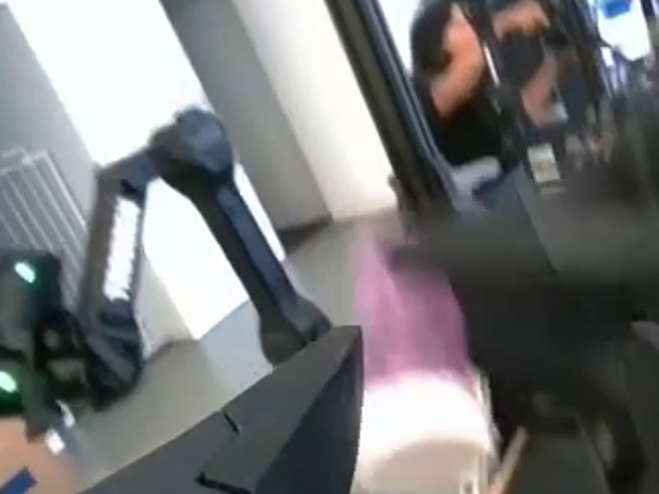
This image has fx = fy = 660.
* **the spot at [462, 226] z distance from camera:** 153 millimeters.
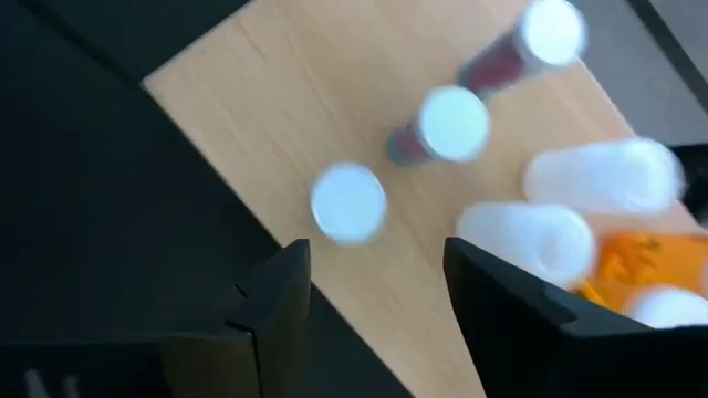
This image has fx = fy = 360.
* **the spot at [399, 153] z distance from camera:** 179 millimeters.
